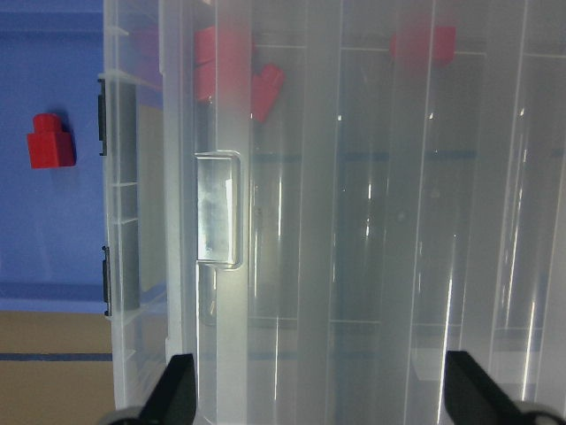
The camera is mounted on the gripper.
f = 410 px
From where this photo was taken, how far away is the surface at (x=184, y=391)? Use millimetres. 131 millimetres
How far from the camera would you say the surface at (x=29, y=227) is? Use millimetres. 472 millimetres
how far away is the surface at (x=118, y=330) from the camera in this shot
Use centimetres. 31.2 centimetres
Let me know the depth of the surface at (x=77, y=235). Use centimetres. 47.4 centimetres
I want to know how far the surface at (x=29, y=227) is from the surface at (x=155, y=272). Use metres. 0.220 metres
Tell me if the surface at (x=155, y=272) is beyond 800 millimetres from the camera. No
